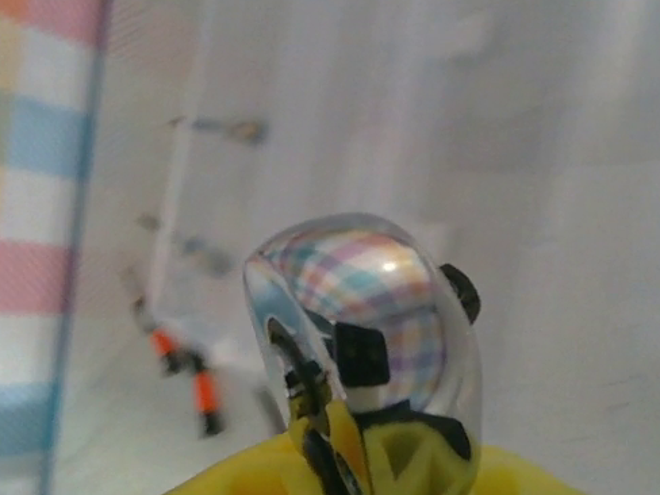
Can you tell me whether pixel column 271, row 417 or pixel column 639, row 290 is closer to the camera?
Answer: pixel column 639, row 290
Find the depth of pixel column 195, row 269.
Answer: 0.461 metres
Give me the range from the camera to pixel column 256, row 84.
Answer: 0.428 metres
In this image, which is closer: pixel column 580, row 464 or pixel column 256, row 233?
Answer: pixel column 580, row 464
